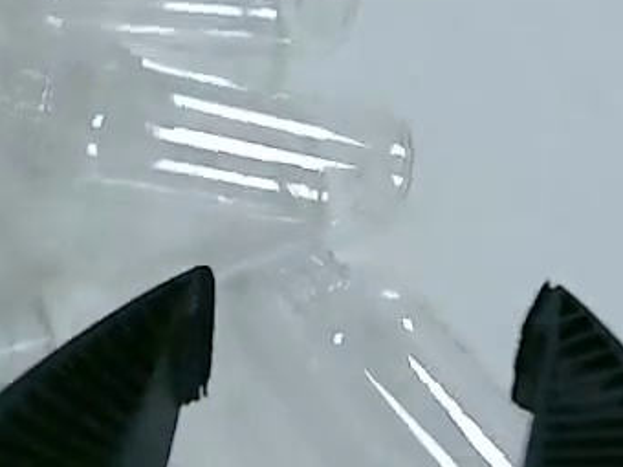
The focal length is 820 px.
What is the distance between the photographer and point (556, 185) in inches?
13.09

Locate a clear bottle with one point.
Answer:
(413, 380)

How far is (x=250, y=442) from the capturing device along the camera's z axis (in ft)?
0.766

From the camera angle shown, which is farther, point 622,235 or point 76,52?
point 622,235

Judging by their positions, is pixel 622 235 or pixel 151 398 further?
pixel 622 235

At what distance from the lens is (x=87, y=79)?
9.16 inches

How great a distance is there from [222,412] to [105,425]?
0.138 m

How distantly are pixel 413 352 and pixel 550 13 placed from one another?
177 mm

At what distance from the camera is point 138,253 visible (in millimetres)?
228

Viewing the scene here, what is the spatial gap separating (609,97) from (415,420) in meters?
0.185

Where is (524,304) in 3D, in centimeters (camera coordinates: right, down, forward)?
(7.7, 2.6, 30.6)

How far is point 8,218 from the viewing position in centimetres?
21.0

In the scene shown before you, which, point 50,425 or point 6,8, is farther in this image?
point 6,8

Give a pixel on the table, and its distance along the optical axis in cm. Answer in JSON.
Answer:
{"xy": [614, 13], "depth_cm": 38.9}

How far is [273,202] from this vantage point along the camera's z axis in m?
0.258

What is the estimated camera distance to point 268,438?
237 mm

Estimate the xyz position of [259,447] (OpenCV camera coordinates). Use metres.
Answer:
(-0.015, 0.060, 0.235)

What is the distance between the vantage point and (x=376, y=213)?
0.279m
